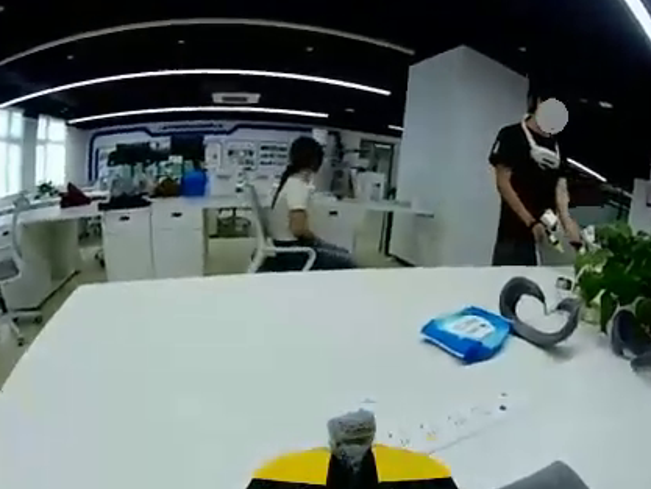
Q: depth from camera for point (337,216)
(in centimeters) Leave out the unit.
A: 265.2
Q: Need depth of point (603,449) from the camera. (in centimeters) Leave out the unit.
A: 23.8
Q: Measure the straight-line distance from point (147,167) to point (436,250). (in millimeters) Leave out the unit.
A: 4733
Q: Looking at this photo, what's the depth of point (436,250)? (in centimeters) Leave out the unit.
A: 316.1
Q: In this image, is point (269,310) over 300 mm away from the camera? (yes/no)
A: yes
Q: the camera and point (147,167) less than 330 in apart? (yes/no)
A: yes
